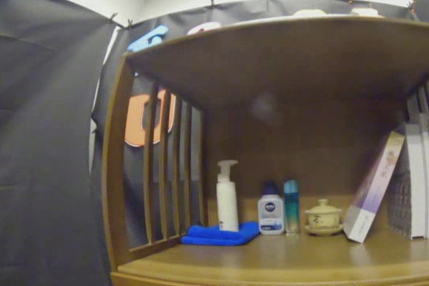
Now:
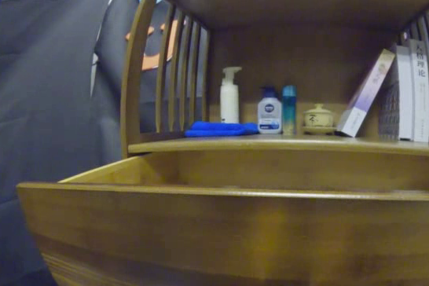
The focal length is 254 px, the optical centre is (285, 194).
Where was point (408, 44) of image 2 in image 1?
[418, 120]
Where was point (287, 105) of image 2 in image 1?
[290, 202]
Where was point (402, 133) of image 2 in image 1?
[415, 231]
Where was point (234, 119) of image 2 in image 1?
[233, 222]
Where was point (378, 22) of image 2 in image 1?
[382, 90]
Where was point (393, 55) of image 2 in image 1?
[402, 138]
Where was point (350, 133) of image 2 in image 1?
[359, 239]
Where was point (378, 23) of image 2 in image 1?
[382, 92]
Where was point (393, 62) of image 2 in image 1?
[402, 147]
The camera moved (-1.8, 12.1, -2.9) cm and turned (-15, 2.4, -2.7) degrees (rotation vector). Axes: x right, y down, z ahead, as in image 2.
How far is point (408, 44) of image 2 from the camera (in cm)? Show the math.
In image 1: (418, 120)
Lens distortion: too large to triangulate
Depth ≈ 40.7 cm
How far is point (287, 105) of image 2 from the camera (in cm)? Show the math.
In image 1: (290, 202)
Lens distortion: too large to triangulate
Depth ≈ 59.7 cm
